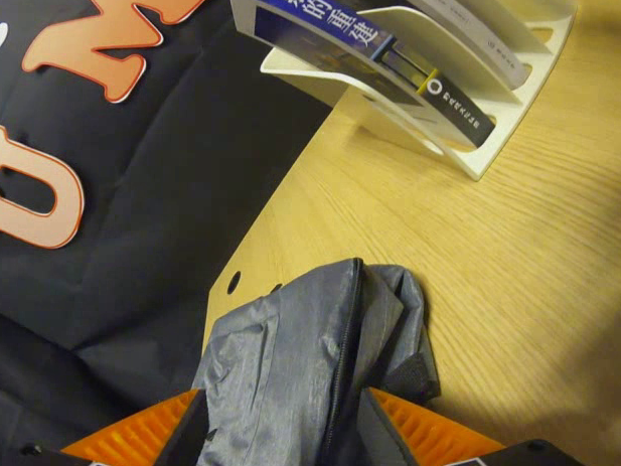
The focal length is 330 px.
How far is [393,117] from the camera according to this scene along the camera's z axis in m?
0.234

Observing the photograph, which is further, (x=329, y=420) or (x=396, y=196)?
(x=396, y=196)

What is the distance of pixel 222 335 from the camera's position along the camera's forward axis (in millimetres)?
455

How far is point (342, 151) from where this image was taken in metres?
0.525

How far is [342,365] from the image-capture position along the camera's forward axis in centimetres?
17.5

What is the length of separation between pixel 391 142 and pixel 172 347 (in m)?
0.849

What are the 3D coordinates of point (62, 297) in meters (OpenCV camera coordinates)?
(-0.655, 0.181, 0.654)

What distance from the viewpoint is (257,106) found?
0.634m

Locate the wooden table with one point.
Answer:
(588,224)

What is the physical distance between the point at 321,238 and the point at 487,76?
306mm

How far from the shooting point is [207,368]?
1.428ft

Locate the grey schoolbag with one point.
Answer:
(296, 375)

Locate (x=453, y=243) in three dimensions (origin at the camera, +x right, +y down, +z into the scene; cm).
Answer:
(11.6, 0.7, 24.2)

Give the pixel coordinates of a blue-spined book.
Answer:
(321, 15)

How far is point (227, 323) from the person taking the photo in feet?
1.494

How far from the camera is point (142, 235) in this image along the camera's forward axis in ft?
2.212

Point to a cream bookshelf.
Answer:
(518, 3)

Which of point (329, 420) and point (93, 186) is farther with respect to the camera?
point (93, 186)

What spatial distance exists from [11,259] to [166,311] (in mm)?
474

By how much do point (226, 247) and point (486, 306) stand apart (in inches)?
25.99
